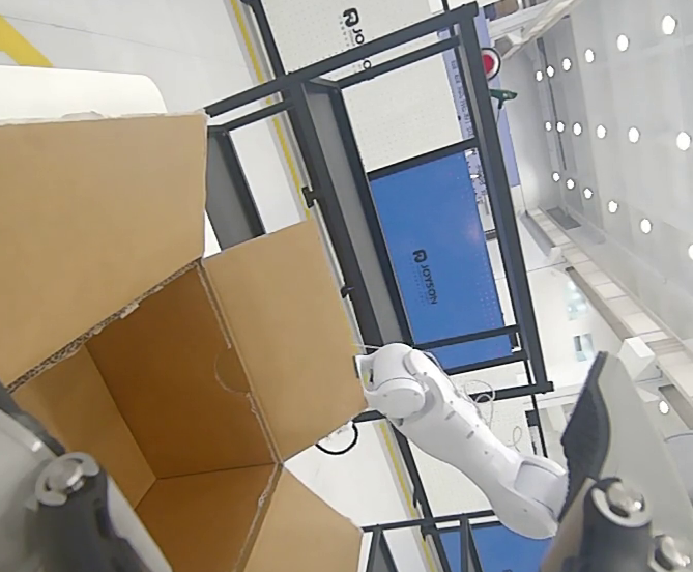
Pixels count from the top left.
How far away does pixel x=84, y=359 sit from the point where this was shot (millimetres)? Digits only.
480

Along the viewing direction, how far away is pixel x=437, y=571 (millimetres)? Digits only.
3574

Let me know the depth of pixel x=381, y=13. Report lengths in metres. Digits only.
2.815

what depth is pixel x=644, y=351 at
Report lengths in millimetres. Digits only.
5100

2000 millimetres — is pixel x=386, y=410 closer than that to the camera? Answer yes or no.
Yes

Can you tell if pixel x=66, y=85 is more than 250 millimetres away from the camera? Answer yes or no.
Yes

